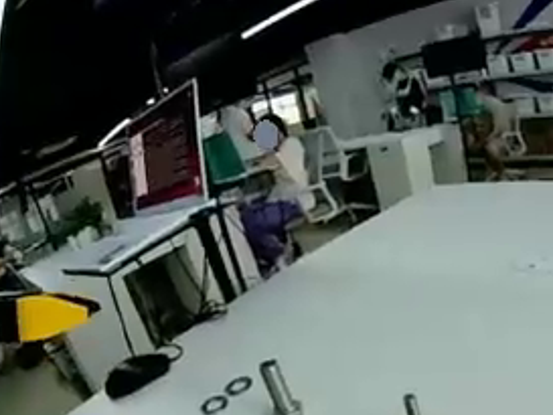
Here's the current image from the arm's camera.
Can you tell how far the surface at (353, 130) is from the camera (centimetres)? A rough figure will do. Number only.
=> 602
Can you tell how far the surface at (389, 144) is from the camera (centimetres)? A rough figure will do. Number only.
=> 350
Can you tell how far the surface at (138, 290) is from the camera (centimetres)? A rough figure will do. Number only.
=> 233
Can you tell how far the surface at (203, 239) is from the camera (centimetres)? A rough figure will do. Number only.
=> 103
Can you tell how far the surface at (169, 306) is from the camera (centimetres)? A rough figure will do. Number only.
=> 259
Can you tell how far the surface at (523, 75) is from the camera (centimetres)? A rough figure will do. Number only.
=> 448
